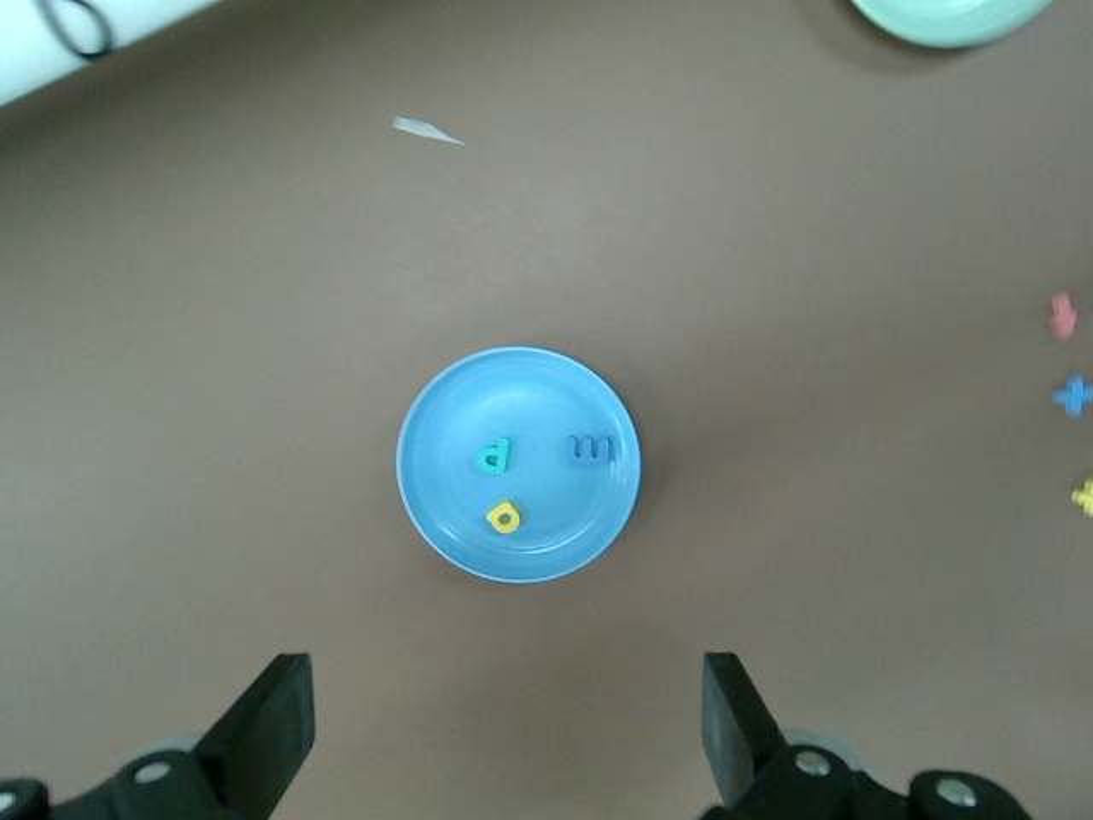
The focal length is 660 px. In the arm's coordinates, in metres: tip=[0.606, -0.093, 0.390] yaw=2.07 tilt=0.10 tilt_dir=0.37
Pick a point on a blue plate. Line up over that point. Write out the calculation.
Blue plate: at (513, 404)
Spot straight below the gripper: (545, 404)
Gap right in the image ~ -0.027 m
Gap up in the image ~ 0.001 m
Image right, in the arm's axes = (cos(yaw), sin(yaw)) = (cos(2.07), sin(2.07)) = (-0.479, 0.878)
Image up, in the arm's axes = (-sin(yaw), cos(yaw)) = (-0.878, -0.479)
Move = gap right * image right + gap up * image up = -0.027 * (-0.479, 0.878) + 0.001 * (-0.878, -0.479) = (0.012, -0.024) m
Target = tip + move = (0.606, -0.093) + (0.012, -0.024) = (0.618, -0.117) m
Length of the move = sqrt(0.012**2 + (-0.024)**2) = 0.027 m
Lined up already (within 0.02 m)? 0.027 >= 0.02, so no
